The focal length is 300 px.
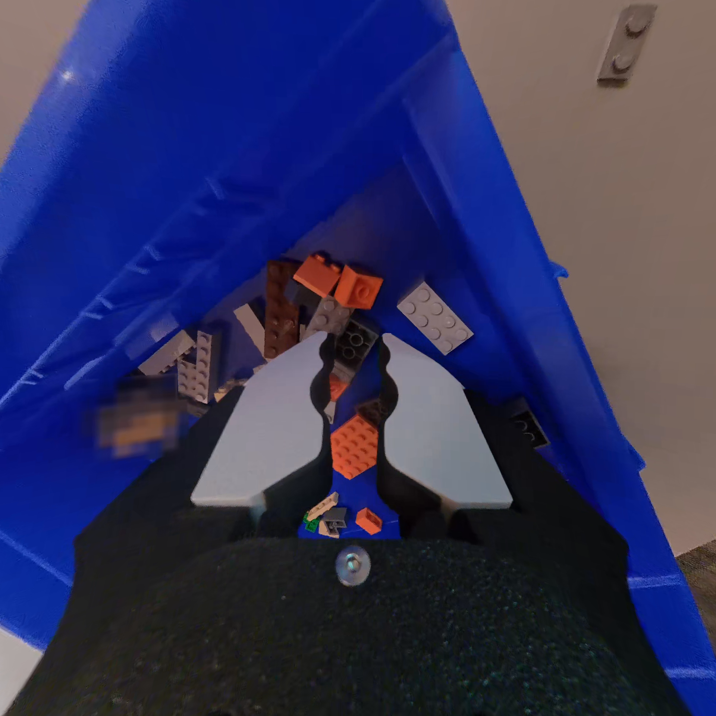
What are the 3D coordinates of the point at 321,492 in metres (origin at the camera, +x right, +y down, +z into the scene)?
(-0.009, 0.033, 0.075)

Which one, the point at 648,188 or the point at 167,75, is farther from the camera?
the point at 648,188

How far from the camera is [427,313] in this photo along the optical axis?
130 mm

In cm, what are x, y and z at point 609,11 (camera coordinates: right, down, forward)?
(7.5, -10.4, 9.0)

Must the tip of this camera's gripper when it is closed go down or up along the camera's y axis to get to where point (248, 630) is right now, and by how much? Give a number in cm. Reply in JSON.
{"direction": "down", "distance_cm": 4.7}

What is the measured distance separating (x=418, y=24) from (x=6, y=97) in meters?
0.195

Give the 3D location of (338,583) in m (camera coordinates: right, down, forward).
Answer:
(-0.003, 0.035, 0.047)

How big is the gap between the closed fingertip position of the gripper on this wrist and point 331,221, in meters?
0.053

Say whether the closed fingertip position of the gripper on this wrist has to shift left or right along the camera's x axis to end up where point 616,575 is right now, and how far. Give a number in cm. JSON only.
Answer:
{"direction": "right", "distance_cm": 4.6}

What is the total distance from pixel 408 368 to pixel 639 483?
0.089 metres

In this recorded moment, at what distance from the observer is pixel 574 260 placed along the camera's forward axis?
12.1cm

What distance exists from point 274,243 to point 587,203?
0.393 feet

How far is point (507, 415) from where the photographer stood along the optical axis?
0.144m

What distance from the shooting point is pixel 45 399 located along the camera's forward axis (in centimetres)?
13.4

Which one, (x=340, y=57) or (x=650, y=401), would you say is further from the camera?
(x=650, y=401)

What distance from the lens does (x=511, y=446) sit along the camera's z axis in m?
0.075

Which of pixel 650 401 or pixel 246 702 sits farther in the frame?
pixel 650 401

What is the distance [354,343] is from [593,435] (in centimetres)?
9.7

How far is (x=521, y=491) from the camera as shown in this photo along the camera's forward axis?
0.214 ft

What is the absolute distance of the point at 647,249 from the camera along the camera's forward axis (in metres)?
0.115

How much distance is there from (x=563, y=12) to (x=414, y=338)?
4.57 inches

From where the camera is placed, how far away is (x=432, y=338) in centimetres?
13.3

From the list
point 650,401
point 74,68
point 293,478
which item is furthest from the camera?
point 650,401

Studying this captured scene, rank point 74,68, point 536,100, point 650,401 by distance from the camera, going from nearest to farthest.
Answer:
1. point 74,68
2. point 536,100
3. point 650,401

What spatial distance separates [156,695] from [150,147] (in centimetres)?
7.5

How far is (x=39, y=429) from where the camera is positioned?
18.0 cm

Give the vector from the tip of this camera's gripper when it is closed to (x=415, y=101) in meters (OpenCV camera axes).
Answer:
(0.015, -0.050, -0.074)
